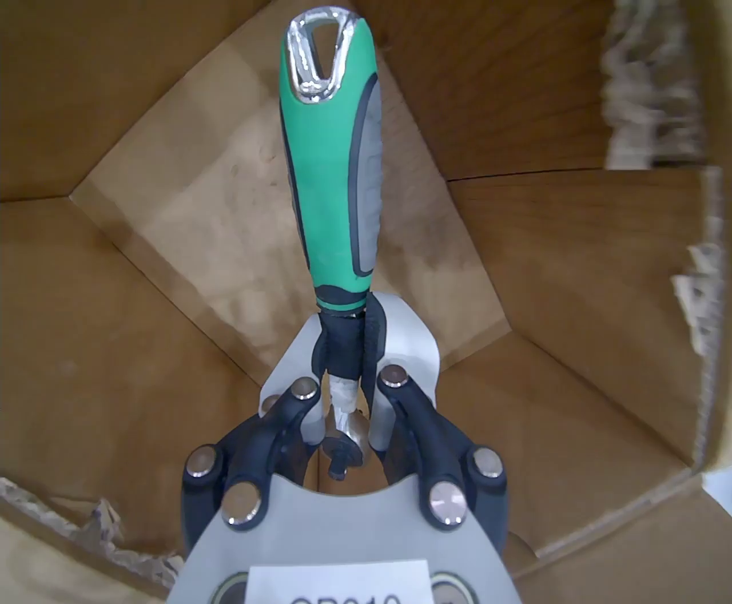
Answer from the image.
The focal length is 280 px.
What's the camera's distance to pixel (143,342)? Reply in plain English.
It's 17.9 cm away.
Depth reading at pixel (581,385)? Reply in plain English.
17.8 cm, roughly.
Estimate the true distance between pixel (174,430) and pixel (119,247). Reply in plain English.
roughly 13.3 cm
